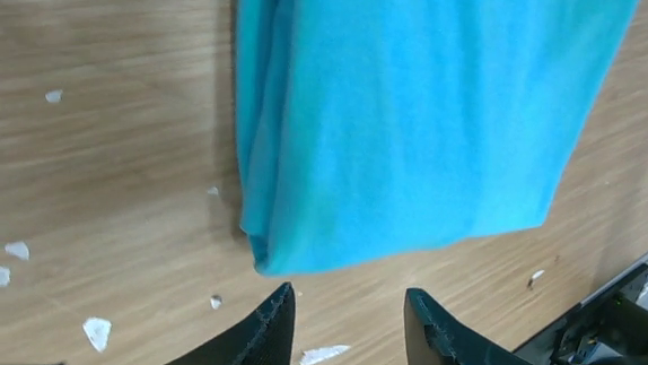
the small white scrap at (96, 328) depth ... 170 mm.
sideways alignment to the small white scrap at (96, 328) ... 100 mm to the left.
